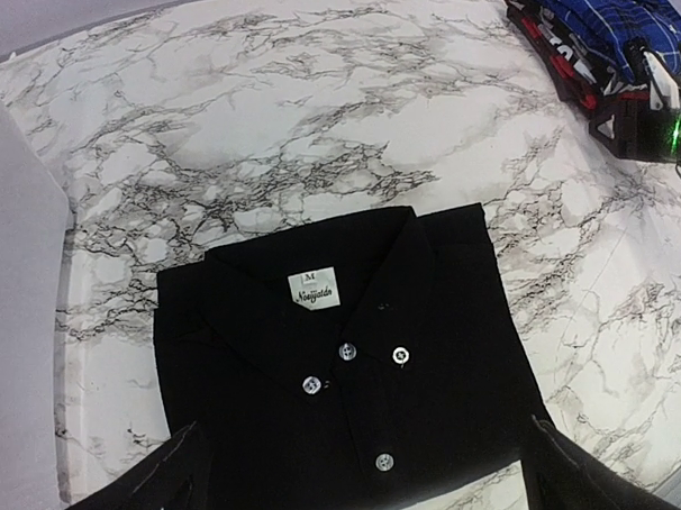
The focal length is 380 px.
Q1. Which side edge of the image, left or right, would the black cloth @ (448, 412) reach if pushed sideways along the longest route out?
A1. left

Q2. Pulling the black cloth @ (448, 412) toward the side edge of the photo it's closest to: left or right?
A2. right

